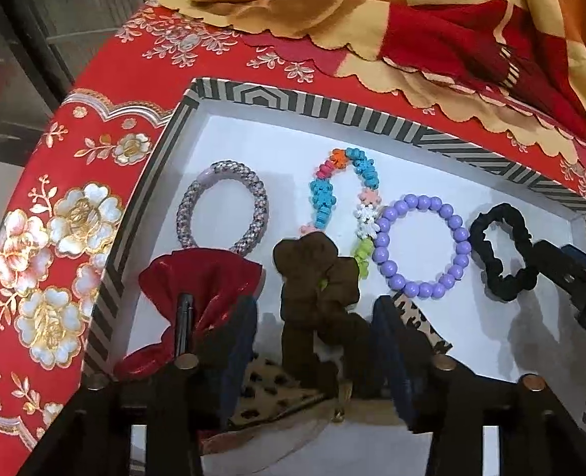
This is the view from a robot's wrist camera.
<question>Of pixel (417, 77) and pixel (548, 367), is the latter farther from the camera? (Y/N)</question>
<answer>N</answer>
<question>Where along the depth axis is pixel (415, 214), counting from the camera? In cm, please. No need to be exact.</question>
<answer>19</answer>
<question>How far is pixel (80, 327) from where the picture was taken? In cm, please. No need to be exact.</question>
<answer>16</answer>
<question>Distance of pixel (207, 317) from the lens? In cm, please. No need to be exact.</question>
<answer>15</answer>
